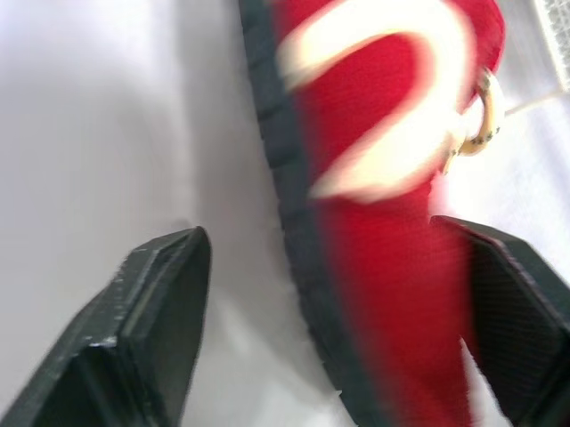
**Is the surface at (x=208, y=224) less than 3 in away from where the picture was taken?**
no

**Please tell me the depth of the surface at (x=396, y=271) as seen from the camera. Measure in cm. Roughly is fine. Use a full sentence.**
From the lens, the surface at (x=396, y=271) is about 7 cm away.

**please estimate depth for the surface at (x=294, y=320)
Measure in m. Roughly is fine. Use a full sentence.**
The distance from the camera to the surface at (x=294, y=320) is 0.11 m.

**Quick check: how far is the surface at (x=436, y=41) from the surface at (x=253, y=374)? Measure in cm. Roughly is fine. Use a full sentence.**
The estimated distance from the surface at (x=253, y=374) to the surface at (x=436, y=41) is 10 cm.

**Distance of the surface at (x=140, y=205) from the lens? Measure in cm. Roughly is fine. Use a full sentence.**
In this image, the depth of the surface at (x=140, y=205) is roughly 10 cm.

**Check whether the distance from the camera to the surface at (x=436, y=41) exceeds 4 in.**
no

